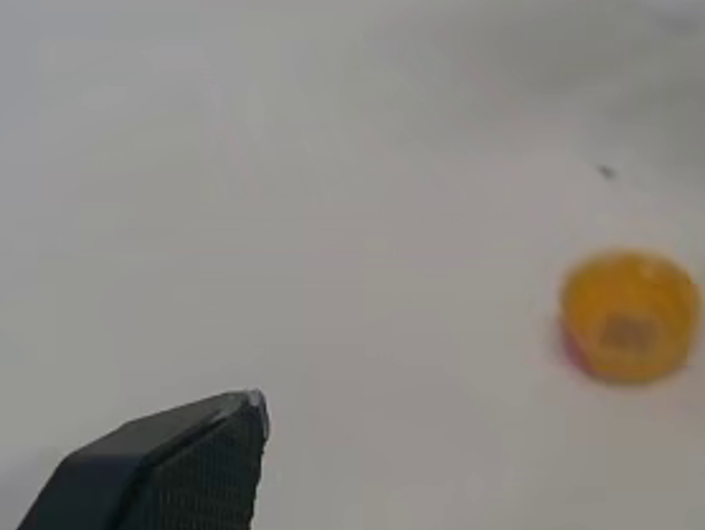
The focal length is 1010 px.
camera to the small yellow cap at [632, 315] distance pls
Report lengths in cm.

That's 19.9 centimeters.

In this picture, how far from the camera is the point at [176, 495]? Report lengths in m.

It's 0.081 meters away.

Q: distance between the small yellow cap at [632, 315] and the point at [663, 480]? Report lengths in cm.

That's roughly 3.9 centimeters.

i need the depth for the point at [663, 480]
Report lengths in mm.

The point at [663, 480] sits about 174 millimeters away.

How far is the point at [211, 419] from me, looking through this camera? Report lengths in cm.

About 9.3 centimeters.

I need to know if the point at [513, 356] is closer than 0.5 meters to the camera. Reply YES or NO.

YES.

